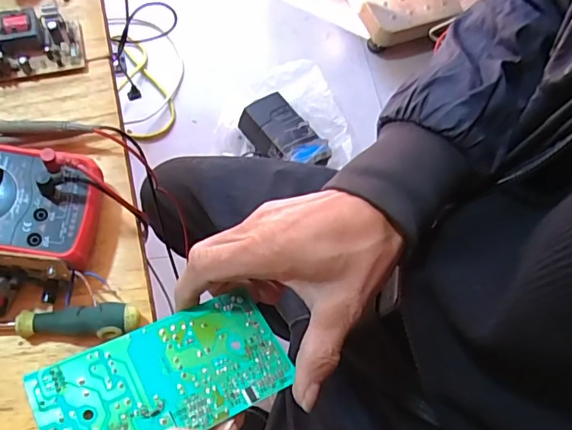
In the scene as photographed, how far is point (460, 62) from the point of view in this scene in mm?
342

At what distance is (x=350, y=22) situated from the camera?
1.240m

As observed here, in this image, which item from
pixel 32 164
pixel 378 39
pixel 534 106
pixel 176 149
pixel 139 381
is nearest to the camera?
pixel 139 381

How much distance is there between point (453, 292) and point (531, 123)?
4.40 inches

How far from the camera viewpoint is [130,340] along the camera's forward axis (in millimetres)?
288

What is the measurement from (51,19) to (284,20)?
2.698ft

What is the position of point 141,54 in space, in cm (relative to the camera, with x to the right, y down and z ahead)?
(-31.8, -35.0, 104.4)

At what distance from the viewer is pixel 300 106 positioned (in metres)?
1.055

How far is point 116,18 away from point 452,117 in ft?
3.230

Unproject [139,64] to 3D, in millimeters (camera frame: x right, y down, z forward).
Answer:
(-325, -331, 1050)

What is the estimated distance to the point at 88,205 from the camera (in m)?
0.337

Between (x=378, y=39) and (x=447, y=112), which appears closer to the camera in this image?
(x=447, y=112)

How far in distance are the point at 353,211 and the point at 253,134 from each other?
697mm

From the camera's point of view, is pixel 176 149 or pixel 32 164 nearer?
pixel 32 164

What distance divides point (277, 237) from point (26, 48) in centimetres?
29.0

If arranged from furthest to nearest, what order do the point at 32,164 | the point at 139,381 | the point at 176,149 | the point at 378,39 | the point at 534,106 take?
the point at 378,39 > the point at 176,149 > the point at 32,164 > the point at 534,106 > the point at 139,381

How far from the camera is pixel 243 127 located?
0.999 meters

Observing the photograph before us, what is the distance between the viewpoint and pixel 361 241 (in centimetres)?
30.2

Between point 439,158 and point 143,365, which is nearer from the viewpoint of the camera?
point 143,365

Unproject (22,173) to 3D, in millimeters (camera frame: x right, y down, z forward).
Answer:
(-192, -30, 334)

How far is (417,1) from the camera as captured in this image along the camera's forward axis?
44.37 inches

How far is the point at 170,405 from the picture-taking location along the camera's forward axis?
0.890 ft

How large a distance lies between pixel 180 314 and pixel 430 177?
0.180 m
